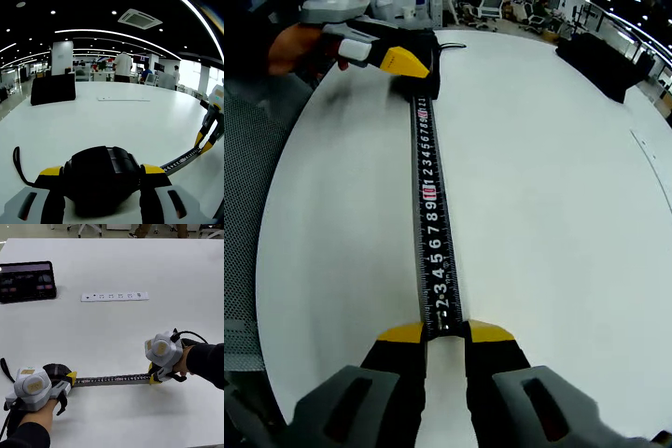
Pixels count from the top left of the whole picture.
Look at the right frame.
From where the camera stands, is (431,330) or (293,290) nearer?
(431,330)

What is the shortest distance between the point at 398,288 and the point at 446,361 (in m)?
0.063

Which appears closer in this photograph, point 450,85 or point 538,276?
point 538,276

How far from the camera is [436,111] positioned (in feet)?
0.643

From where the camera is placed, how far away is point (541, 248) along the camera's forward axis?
0.471 feet

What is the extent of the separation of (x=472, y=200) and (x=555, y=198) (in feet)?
0.258

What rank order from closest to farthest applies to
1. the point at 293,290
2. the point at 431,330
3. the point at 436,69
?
the point at 431,330, the point at 293,290, the point at 436,69

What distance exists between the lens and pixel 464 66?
24.8cm

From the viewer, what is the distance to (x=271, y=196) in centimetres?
15.8

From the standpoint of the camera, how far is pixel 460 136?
0.181 meters

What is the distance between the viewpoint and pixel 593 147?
0.192 meters

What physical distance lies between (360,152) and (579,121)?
287 mm

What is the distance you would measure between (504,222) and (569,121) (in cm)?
19.3

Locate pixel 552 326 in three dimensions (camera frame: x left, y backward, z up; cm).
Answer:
(-8.1, -12.2, -7.8)

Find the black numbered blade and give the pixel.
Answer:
[428,188]

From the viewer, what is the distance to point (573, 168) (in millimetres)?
175

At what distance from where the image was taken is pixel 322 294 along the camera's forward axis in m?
0.126

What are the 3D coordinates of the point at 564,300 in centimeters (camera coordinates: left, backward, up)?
(-9.3, -12.9, -6.0)
